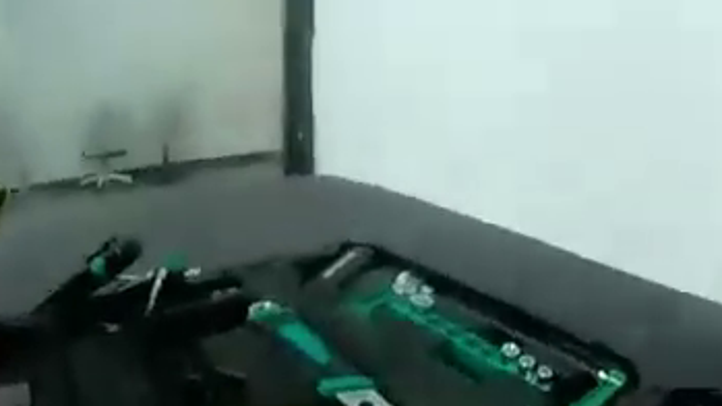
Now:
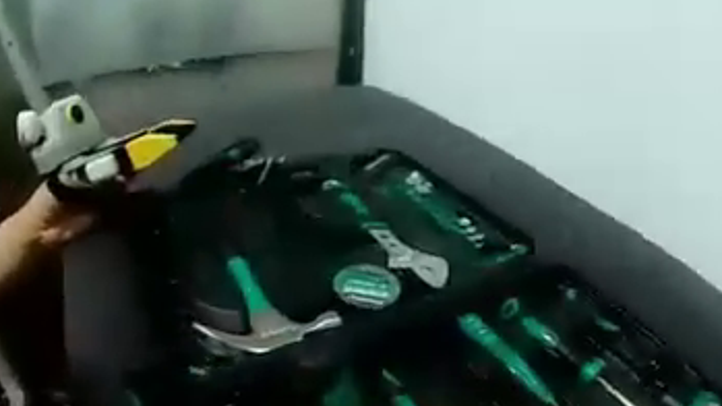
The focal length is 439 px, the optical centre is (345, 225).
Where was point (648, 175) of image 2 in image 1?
[716, 223]
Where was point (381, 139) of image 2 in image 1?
[341, 230]
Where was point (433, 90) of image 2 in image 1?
[403, 168]
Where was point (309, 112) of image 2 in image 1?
[245, 208]
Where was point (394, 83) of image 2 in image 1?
[352, 170]
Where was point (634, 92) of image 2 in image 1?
[681, 115]
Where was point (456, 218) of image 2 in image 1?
[490, 345]
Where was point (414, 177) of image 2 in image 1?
[403, 281]
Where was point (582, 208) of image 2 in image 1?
[641, 288]
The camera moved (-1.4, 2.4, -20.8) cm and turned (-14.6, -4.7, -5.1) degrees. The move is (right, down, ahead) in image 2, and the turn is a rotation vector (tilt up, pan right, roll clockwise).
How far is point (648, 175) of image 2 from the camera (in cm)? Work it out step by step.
Same point in image 1: (716, 223)
Lens distortion: too large to triangulate
Estimated depth ≈ 49.4 cm
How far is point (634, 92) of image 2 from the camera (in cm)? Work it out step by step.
Same point in image 1: (681, 115)
Lens distortion: too large to triangulate
Estimated depth ≈ 48.2 cm
